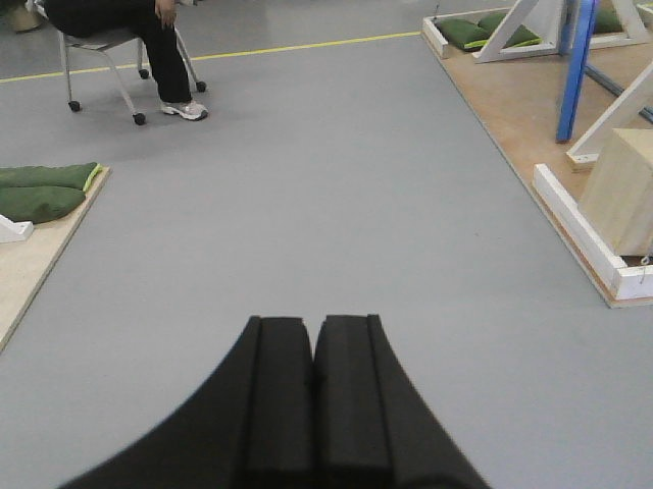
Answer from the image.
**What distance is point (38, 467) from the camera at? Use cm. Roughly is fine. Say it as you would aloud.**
one hundred nine centimetres

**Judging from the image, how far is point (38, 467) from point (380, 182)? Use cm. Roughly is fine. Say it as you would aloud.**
one hundred thirty-two centimetres

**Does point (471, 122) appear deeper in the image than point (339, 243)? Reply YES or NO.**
YES

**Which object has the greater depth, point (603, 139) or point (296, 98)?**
point (296, 98)

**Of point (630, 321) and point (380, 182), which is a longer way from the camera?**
point (380, 182)

